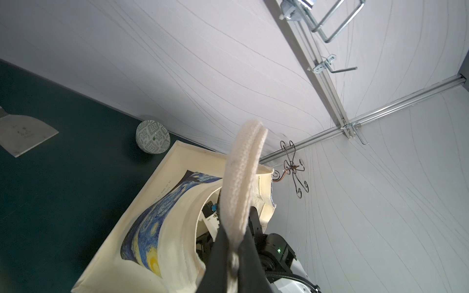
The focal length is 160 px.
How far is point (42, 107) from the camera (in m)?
0.420
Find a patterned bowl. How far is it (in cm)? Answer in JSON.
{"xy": [152, 135], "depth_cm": 58.7}
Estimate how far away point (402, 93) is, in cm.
64.8
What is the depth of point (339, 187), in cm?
76.3
